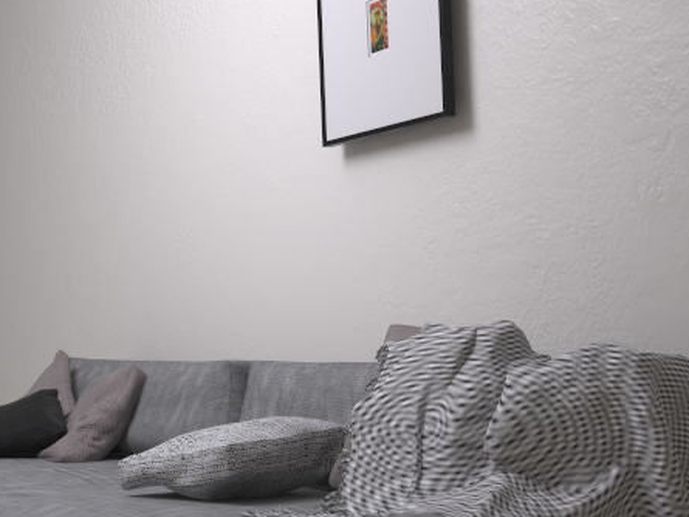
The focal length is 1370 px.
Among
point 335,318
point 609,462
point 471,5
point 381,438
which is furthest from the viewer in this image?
point 335,318

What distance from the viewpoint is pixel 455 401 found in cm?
267

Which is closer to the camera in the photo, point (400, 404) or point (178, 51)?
point (400, 404)

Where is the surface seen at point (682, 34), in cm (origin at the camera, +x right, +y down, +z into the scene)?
(69, -46, 290)

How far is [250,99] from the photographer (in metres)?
4.41

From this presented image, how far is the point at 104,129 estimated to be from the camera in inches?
213

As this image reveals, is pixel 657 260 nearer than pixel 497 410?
No

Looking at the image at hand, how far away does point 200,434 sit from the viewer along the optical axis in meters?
3.18

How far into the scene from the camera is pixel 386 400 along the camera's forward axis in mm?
2855

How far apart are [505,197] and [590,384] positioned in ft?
2.74

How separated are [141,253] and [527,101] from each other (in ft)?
7.24

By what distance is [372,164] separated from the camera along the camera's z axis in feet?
12.6

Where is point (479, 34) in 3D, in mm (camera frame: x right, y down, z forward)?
(330, -553, 3442)

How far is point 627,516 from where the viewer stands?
252cm

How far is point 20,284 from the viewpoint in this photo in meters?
6.24

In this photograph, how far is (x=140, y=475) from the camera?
3.10 m

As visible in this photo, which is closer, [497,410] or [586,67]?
[497,410]

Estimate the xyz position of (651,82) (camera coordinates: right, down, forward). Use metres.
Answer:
(0.64, -0.37, 2.97)

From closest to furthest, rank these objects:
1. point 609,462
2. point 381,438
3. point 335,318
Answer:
1. point 609,462
2. point 381,438
3. point 335,318

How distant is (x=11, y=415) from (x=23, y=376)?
1928mm

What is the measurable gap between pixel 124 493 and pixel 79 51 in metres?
2.78

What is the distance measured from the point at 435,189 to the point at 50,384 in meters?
1.74

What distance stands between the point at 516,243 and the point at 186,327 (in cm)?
179
